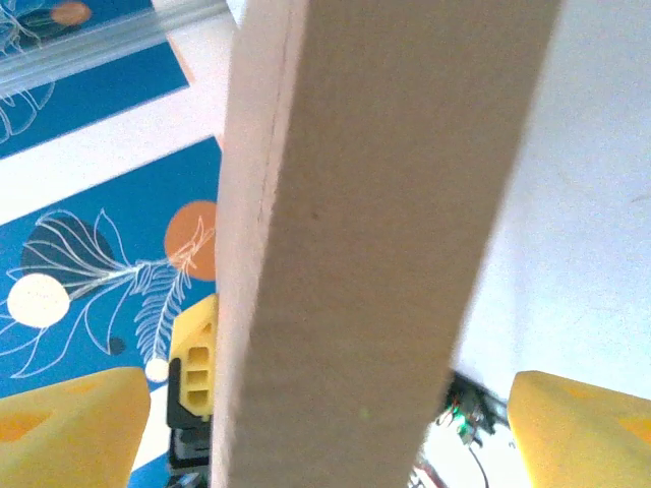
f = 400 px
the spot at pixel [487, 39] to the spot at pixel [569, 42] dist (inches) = 6.5
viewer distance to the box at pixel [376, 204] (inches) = 3.2
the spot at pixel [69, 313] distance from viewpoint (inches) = 29.7
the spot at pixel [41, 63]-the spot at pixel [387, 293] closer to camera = spot at pixel [387, 293]
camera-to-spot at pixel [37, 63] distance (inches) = 28.3
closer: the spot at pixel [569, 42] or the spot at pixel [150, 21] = spot at pixel [569, 42]
